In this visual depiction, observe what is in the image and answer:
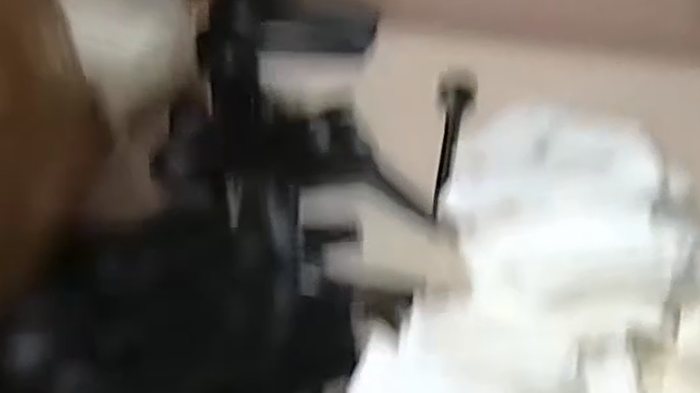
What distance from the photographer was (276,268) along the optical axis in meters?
0.501

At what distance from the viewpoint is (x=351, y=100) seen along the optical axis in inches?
23.99

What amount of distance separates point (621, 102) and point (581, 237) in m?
0.136

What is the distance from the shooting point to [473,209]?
522mm

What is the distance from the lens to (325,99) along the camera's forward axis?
608 mm

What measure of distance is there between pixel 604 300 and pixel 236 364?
0.809 ft

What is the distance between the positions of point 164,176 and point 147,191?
0.021 m

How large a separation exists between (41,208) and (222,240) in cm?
12.1

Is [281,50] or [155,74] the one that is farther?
[281,50]

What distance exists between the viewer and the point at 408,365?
44.3 centimetres

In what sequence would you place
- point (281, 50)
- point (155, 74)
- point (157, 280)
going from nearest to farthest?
point (157, 280)
point (155, 74)
point (281, 50)

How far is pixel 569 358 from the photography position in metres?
0.437

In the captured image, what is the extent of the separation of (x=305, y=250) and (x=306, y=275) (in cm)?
1.9

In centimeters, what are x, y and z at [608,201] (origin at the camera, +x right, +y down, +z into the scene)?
(17.4, 0.4, 48.7)

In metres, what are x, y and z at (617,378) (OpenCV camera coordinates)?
(0.158, 0.108, 0.427)

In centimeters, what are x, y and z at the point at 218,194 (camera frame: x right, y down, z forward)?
(-9.1, -0.1, 55.7)

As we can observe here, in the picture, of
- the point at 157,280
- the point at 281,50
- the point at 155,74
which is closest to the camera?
the point at 157,280

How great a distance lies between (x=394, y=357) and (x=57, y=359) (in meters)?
0.186

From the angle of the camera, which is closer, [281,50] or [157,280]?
[157,280]

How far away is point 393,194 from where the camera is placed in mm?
550

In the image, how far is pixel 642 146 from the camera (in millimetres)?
505

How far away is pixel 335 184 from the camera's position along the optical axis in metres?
0.552
